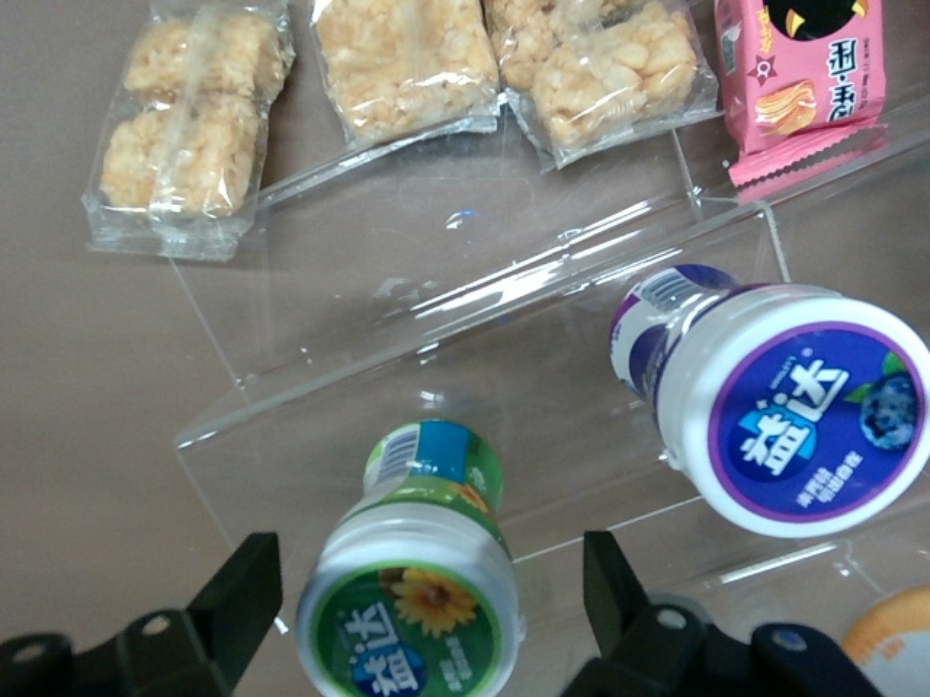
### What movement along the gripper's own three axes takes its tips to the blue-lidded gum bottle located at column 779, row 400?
Head 7.4 centimeters right, 4.7 centimeters up and 3.3 centimeters back.

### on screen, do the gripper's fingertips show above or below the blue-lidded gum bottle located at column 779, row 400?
In the 2D image, the gripper's fingertips are below the blue-lidded gum bottle located at column 779, row 400.

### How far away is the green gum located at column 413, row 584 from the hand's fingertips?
The green gum located at column 413, row 584 is 2.6 centimeters away.

